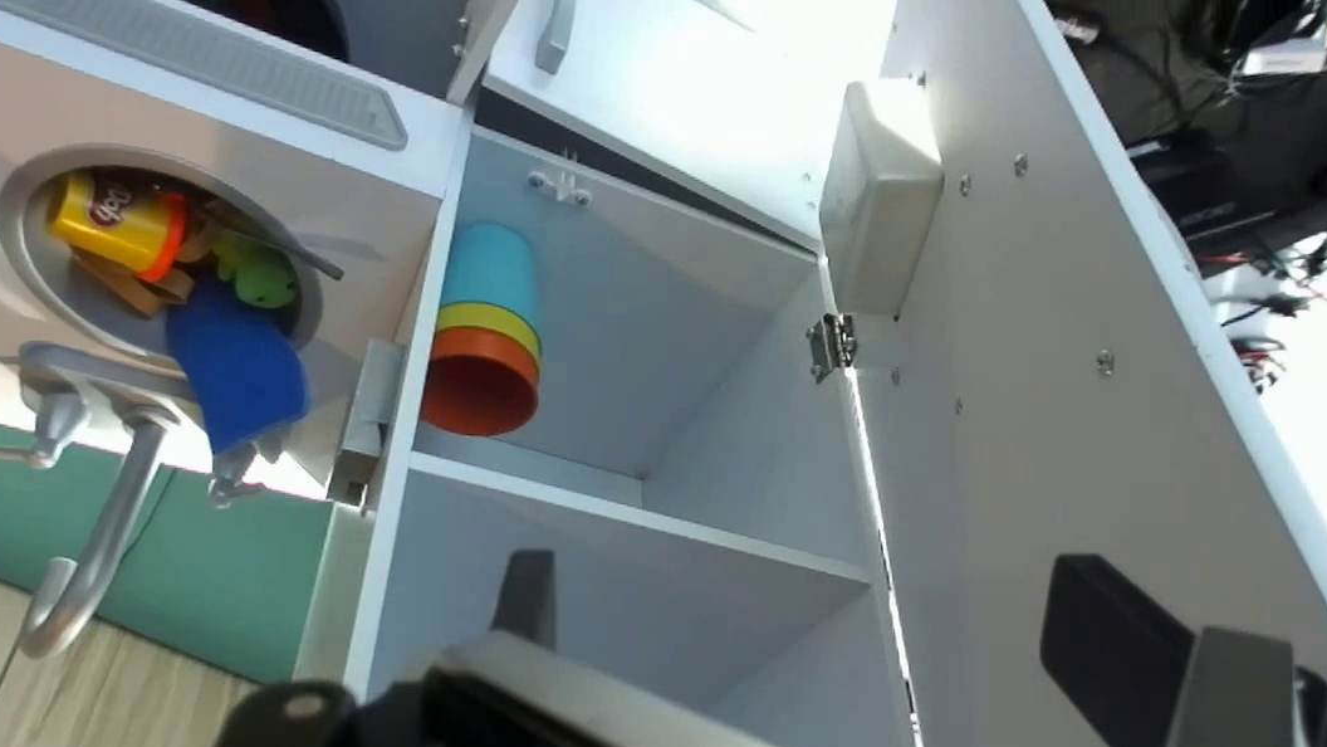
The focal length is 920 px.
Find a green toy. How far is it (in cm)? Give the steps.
Pixel: (255, 268)
Endpoints: (215, 255), (296, 291)
Size in pixels = √((296 - 215)² + (291 - 255)²) = 89 px
Real size ≈ 5.2 cm
Depth = focal length · real size / size in pixels = 920 · 5.2 / 89 = 53.8 cm
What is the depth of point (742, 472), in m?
0.64
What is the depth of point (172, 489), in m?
1.58
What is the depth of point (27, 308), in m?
0.53
